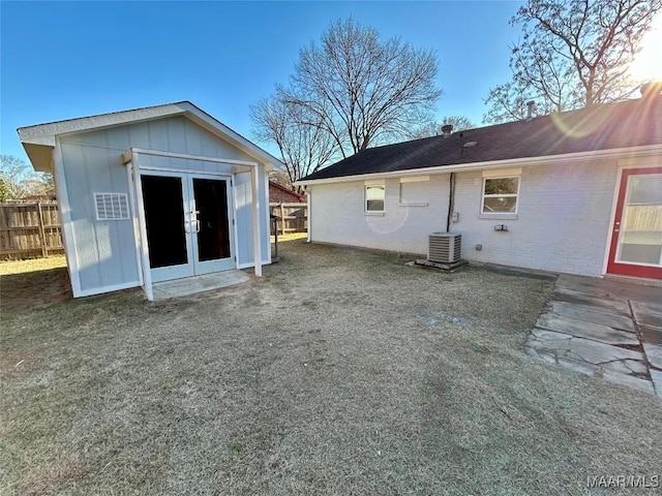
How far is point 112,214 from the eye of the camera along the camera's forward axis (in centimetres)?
485

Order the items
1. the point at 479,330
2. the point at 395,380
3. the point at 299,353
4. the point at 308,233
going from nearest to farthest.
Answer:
1. the point at 395,380
2. the point at 299,353
3. the point at 479,330
4. the point at 308,233

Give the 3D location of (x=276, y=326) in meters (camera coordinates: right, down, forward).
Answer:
(-0.73, 1.05, 3.72)

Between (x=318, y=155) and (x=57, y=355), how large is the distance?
25.2 meters

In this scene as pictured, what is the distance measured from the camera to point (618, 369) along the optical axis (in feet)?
8.81

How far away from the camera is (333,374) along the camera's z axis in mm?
2633

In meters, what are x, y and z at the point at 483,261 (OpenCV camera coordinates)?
(4.06, 0.37, 7.36)

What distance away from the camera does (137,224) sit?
5105 mm

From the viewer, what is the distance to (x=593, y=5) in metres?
12.1

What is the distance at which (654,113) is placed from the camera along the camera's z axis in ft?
21.0

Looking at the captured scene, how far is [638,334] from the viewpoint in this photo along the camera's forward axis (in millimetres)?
3375

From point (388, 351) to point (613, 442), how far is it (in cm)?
174

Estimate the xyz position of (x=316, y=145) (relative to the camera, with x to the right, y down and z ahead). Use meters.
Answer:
(-1.36, -9.36, 25.17)

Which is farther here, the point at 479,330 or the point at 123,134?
the point at 123,134

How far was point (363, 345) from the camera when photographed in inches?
125

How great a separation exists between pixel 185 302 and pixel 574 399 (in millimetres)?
5033

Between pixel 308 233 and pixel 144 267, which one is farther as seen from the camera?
pixel 308 233

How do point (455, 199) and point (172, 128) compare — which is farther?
point (455, 199)

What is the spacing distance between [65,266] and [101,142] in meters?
5.12

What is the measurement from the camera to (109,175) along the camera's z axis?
4773 mm

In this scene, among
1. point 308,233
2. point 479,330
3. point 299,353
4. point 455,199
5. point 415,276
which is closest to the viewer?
point 299,353

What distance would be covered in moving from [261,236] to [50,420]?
17.1ft

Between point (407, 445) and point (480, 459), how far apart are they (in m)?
0.44
